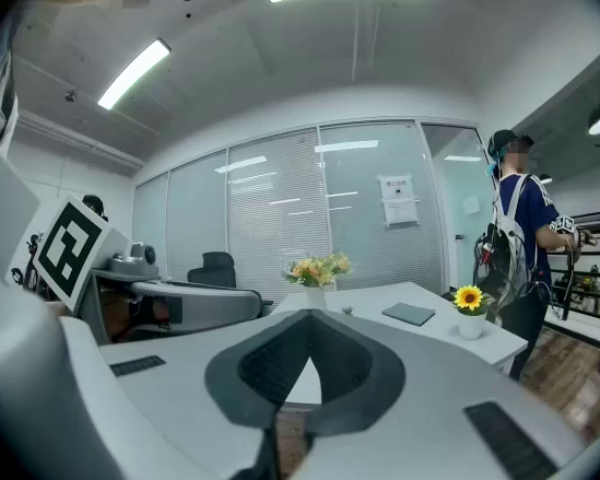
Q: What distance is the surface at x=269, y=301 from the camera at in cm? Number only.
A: 150
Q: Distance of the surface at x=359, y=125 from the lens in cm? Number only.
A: 142
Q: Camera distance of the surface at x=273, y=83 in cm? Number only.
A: 163
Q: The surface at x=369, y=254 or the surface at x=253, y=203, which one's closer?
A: surface at x=369, y=254
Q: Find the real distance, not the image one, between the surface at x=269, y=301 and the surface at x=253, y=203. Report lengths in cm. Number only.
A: 96
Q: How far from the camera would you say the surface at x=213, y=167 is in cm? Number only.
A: 176
